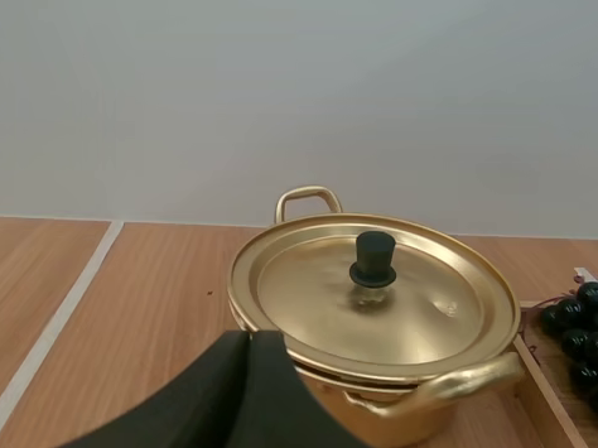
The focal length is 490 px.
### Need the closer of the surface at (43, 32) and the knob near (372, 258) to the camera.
the knob near (372, 258)

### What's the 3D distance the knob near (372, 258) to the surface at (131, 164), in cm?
29.3 cm

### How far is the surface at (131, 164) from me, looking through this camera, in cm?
47.5 cm

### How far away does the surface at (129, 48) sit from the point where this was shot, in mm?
424 mm

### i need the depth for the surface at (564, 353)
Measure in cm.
31.6 cm

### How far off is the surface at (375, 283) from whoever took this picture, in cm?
28.4 cm

